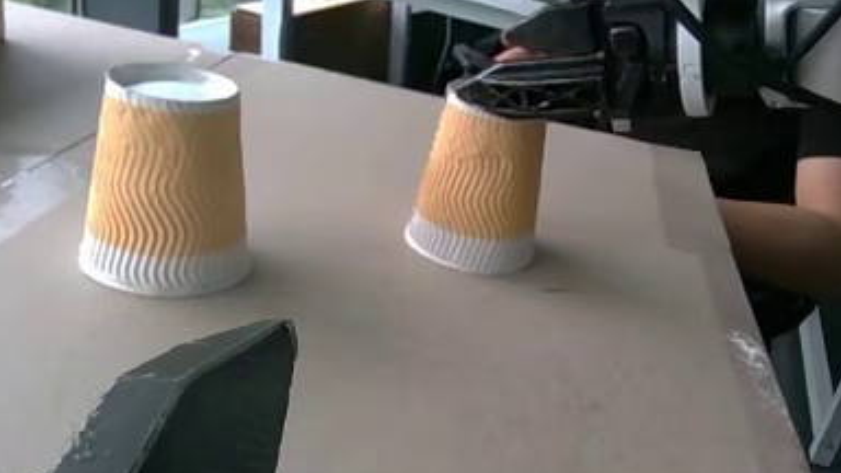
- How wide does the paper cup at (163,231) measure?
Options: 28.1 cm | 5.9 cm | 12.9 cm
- 5.9 cm
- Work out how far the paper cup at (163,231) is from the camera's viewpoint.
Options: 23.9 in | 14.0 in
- 14.0 in
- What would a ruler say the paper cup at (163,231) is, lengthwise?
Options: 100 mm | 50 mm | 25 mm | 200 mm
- 100 mm
